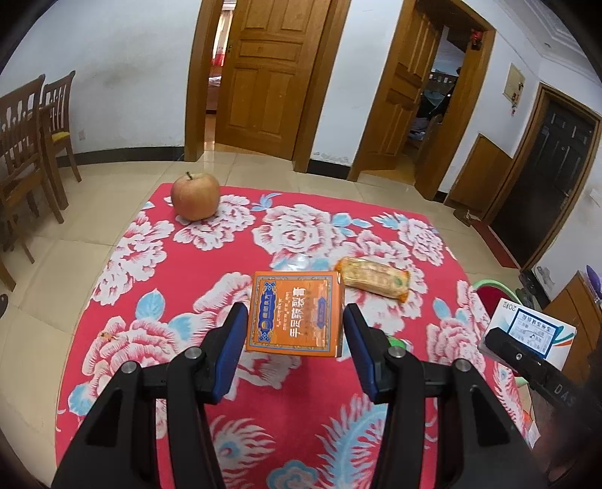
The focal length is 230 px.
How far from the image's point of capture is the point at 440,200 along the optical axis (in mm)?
2070

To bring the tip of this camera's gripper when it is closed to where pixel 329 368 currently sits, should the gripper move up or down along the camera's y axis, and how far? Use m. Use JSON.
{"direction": "down", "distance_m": 0.073}

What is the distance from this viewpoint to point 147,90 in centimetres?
110.3

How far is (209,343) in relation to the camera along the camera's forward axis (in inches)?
3.25

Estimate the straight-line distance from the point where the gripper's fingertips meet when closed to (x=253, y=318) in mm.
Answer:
27

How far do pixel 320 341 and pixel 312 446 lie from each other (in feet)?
0.372

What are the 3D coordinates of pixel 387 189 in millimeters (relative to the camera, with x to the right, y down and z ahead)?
(795, -537, 1927)

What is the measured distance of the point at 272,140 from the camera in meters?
1.808

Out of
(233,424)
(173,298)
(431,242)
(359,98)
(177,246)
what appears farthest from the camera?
(359,98)

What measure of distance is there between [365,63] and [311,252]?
1620mm

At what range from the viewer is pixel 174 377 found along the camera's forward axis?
0.199ft

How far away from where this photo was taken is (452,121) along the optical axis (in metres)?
1.538

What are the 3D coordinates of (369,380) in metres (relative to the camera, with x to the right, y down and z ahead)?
(0.025, 0.045, 0.068)

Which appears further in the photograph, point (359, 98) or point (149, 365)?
point (359, 98)

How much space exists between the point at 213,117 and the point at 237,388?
293.5 cm

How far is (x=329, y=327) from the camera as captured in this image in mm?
108

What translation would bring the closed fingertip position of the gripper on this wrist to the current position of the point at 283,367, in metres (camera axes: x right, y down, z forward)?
(-0.013, 0.068, 0.052)

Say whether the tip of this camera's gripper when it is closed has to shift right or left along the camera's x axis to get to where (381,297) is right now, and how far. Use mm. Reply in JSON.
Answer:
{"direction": "right", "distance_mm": 101}

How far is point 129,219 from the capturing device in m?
1.015

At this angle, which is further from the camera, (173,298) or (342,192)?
(342,192)

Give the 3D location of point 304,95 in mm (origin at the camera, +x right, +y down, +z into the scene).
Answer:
(41, -1178, 1492)

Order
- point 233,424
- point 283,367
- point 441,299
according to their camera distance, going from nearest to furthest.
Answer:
point 233,424 < point 283,367 < point 441,299

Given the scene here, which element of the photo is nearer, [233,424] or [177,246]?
[233,424]

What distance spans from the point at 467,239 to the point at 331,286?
214.0 centimetres

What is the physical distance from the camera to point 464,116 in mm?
1401

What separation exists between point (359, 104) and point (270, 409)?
177.5 cm

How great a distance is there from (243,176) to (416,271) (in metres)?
1.463
